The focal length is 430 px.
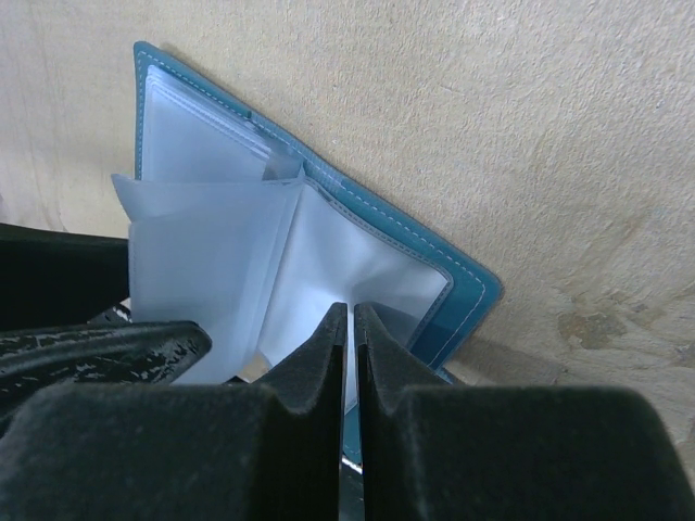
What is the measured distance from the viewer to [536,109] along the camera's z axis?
9.9 centimetres

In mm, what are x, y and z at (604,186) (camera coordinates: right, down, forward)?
(58, -19, 98)

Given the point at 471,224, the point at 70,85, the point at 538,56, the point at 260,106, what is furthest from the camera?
the point at 70,85

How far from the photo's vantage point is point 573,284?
0.362ft

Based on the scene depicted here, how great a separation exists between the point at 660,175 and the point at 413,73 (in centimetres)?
6.3

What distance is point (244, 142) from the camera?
135 mm

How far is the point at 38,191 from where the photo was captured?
11.36 inches

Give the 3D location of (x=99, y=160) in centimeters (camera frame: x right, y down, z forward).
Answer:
(-13.6, -5.7, 22.5)

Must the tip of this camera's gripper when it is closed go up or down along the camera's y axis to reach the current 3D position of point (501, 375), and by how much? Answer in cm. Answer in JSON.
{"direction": "down", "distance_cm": 1.9}

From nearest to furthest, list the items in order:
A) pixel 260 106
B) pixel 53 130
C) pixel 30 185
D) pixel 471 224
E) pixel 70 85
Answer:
pixel 471 224, pixel 260 106, pixel 70 85, pixel 53 130, pixel 30 185

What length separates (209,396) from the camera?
0.034 m

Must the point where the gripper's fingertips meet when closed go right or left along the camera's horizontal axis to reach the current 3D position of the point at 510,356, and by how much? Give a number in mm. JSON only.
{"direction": "right", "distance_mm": 49}

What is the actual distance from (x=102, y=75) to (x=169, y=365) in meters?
0.148

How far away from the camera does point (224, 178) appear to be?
145 mm

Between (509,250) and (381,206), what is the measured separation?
39mm

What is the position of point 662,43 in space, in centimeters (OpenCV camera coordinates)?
(6.0, -4.4, 8.3)

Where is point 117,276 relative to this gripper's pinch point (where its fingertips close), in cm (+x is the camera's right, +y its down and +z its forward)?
(-8.6, -1.2, 0.7)

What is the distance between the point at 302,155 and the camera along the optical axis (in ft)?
0.460

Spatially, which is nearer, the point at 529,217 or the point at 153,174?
the point at 529,217

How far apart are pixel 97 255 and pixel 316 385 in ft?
0.368

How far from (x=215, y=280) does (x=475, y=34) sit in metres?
0.103

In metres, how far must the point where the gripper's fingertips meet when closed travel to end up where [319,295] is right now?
0.015

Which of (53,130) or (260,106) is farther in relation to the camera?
(53,130)

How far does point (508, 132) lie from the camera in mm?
105

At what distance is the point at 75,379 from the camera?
0.362 feet

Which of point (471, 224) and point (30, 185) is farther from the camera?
point (30, 185)

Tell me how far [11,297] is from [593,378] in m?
0.182
